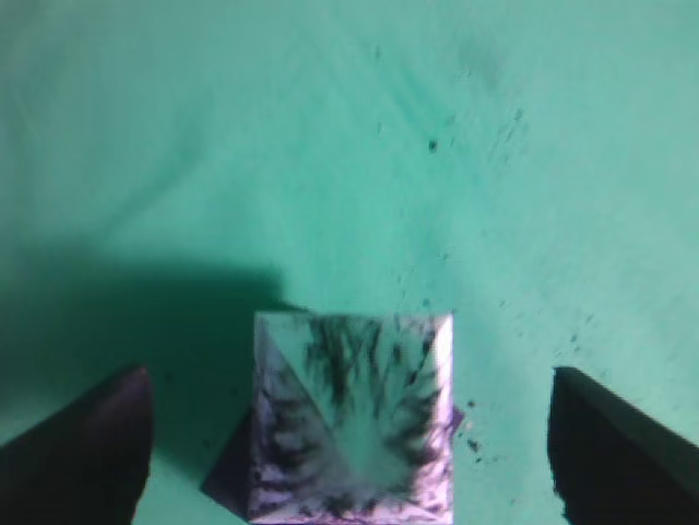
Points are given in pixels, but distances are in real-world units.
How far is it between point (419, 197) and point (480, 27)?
8.4cm

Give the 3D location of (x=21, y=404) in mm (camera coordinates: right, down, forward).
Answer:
(-136, 66, 222)

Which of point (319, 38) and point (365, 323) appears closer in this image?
point (365, 323)

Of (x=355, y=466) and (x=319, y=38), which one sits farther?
(x=319, y=38)

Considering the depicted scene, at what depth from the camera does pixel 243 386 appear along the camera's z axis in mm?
224

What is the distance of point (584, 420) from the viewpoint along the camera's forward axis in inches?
3.99

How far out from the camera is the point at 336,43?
245 millimetres

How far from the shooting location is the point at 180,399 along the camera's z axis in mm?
224

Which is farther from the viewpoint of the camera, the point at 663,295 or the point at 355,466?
the point at 663,295

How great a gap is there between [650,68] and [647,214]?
0.221 ft

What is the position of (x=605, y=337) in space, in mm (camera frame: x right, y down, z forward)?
(108, 40, 229)

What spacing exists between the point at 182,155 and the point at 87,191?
4.3 centimetres

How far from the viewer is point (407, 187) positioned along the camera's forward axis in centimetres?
23.7

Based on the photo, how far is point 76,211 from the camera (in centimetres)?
23.3

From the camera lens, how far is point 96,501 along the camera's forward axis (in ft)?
0.31

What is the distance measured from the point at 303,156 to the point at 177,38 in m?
0.08

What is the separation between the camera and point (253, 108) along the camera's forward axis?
240mm

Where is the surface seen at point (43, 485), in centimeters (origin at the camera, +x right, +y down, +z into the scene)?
(-4.5, 3.5, 7.8)

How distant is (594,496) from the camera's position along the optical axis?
9.9cm

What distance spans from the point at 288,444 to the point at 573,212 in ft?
0.54

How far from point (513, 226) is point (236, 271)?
0.401 ft
